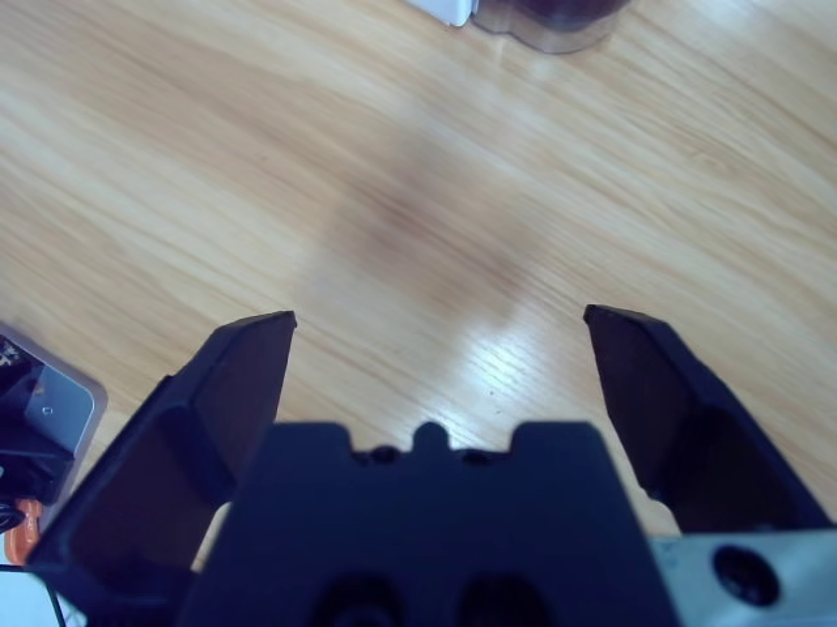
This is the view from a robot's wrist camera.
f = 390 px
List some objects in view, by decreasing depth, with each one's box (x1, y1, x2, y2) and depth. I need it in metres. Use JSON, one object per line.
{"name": "orange plastic part", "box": [5, 499, 43, 566], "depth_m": 0.219}
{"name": "black plastic part", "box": [585, 306, 832, 533], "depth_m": 0.074}
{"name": "black plastic part", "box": [27, 312, 296, 624], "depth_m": 0.059}
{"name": "black plastic part", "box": [178, 423, 677, 627], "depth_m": 0.044}

